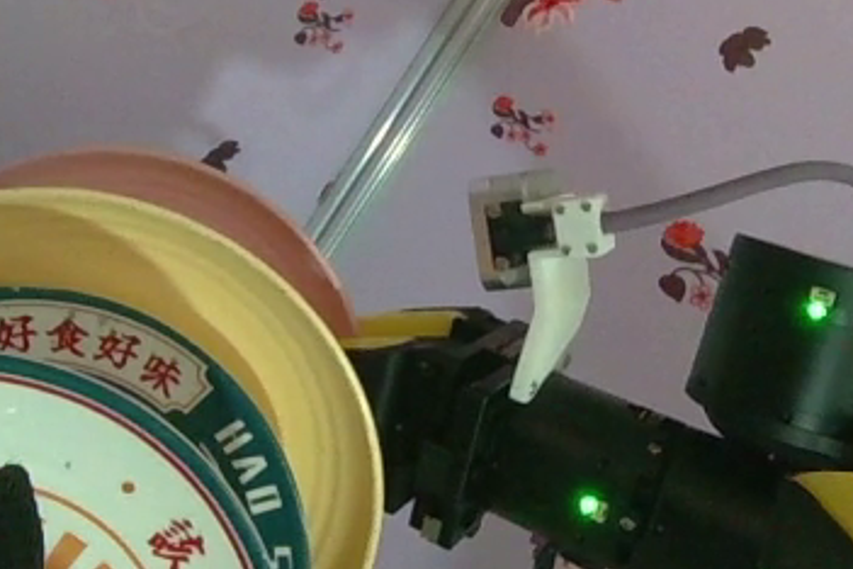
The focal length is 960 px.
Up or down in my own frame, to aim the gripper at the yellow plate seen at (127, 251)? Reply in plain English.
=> In the gripper's frame, the vertical direction toward the yellow plate seen at (127, 251) is down.
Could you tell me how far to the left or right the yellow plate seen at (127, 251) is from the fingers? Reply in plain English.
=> The lateral shift required before the jaws line up with the yellow plate seen at (127, 251) is 8.9 centimeters left.
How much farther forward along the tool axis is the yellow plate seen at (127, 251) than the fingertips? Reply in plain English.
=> The along-axis distance from the fingertips to the yellow plate seen at (127, 251) works out to 17.8 centimeters.
